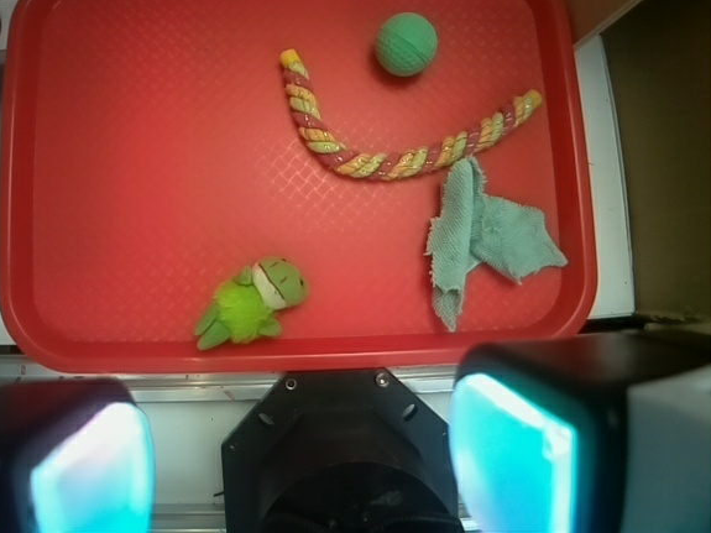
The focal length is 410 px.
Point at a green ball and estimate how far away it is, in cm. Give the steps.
Location: (406, 45)
Edges: (406, 12), (406, 77)
Apparent size = 77 - 12 = 65 px
Actual size ~ 4.1 cm
Distance from the camera = focal length * actual size / apparent size = 410 * 4.1 / 65 = 25.9 cm
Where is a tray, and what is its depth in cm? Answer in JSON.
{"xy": [88, 125], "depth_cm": 28.3}
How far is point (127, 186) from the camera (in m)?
0.281
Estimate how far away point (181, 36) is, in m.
0.289
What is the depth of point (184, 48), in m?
0.288
